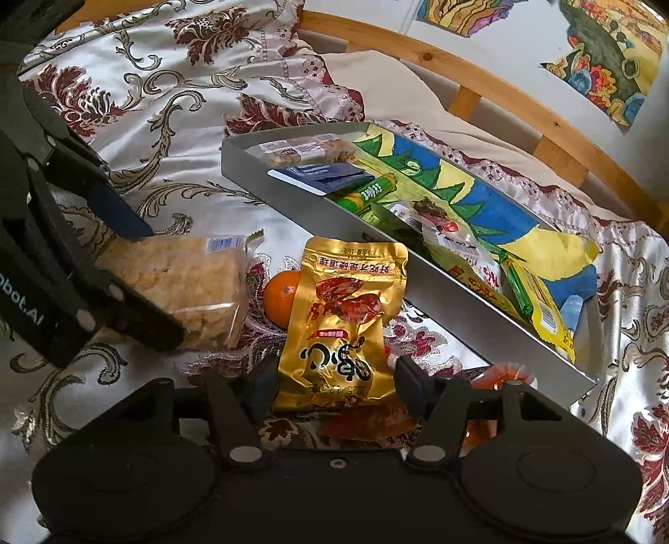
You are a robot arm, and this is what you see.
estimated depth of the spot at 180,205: 20 cm.
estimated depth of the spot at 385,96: 48 cm.
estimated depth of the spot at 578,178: 45 cm.
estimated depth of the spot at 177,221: 19 cm.
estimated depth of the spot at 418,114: 48 cm.
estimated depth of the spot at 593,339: 18 cm.
